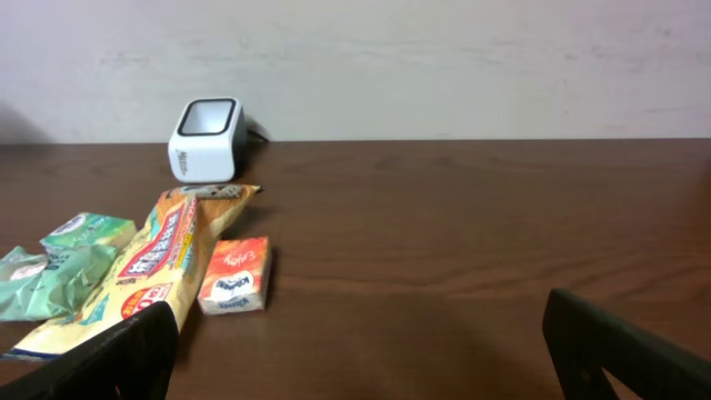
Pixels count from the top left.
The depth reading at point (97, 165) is 22.6 inches.
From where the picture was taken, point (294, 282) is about 13.1 inches away.
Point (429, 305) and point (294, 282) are 4.8 inches apart.
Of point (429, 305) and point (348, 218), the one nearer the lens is point (429, 305).
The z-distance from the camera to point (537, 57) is 20.8 inches.
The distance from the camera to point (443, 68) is 21.5 inches.
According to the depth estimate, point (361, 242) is 15.0 inches from the camera.
